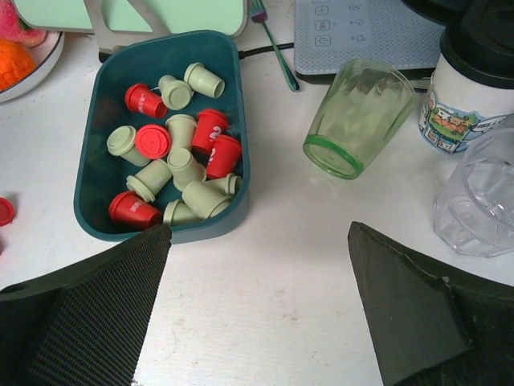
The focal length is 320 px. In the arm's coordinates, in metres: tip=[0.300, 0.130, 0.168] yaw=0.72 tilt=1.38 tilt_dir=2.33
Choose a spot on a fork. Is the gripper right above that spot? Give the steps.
Fork: pixel (261, 19)
Going straight down, the gripper lands at: (282, 296)
Gap right in the picture: about -0.016 m
Gap up in the picture: about 0.376 m
Picture right, in the arm's axes = (cos(yaw), sin(yaw)) = (cos(0.72), sin(0.72)) = (0.752, 0.659)
Picture up, in the arm's axes = (-sin(yaw), cos(yaw)) = (-0.659, 0.752)
Move = gap right * picture right + gap up * picture up = -0.016 * (0.752, 0.659) + 0.376 * (-0.659, 0.752) = (-0.260, 0.272) m
Goal = tip + move = (0.300, 0.130) + (-0.260, 0.272) = (0.040, 0.402) m
Distance to move = sqrt((-0.260)^2 + 0.272^2) = 0.376 m
Lined up (within 0.02 m)? 0.376 >= 0.02, so no
